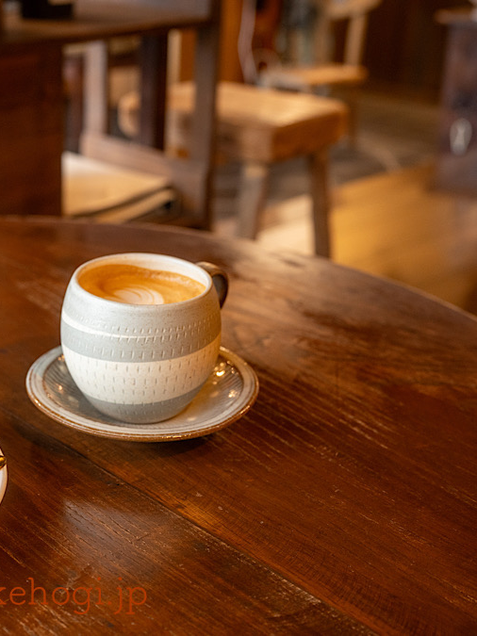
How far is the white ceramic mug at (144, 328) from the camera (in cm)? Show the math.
Opposite edges: (143, 253), (143, 423)
True size ≈ 13.0 cm
Apparent size = 423 − 253 = 170 px
Focal length ≈ 850 px
Depth = focal length × true size / apparent size = 850 × 13.0 / 170 = 65.0 cm
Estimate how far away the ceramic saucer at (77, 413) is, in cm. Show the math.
Opposite edges: (27, 393), (258, 394)
True size ≈ 18.7 cm
Apparent size = √((258 − 27)² + (394 − 393)²) = 231 px
Depth = focal length × true size / apparent size = 850 × 18.7 / 231 = 68.8 cm
